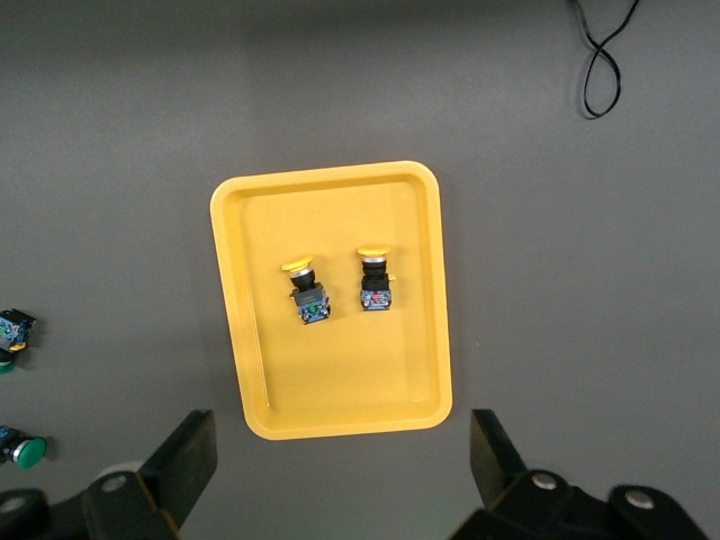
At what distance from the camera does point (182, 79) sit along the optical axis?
507 mm

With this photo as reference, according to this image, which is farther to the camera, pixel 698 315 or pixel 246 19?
pixel 698 315

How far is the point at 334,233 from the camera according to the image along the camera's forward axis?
0.54m

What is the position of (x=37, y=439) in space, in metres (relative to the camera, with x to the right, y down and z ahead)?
(-0.446, 0.230, 0.591)

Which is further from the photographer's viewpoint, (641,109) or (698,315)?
(698,315)

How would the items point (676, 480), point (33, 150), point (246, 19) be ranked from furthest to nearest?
point (676, 480), point (33, 150), point (246, 19)

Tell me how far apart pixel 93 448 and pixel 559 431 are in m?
0.65

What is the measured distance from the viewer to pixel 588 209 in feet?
1.72

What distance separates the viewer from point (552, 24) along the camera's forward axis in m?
0.48

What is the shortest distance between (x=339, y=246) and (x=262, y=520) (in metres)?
0.41

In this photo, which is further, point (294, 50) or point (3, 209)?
point (3, 209)

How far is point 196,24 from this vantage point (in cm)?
49.5

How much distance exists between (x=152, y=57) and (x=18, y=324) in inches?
14.68

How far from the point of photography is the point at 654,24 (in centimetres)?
48.3

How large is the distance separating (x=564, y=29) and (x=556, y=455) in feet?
1.75

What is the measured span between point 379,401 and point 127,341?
1.128ft

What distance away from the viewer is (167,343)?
57.3 cm

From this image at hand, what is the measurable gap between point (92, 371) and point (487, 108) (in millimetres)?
611

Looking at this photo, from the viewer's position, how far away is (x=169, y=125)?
0.52 meters

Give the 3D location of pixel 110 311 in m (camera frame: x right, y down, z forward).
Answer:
(-0.331, 0.052, 0.566)

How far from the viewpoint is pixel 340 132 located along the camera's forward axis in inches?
20.25

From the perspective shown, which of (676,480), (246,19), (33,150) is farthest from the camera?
(676,480)

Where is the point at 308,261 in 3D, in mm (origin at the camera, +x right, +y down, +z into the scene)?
(-63, -12, 510)
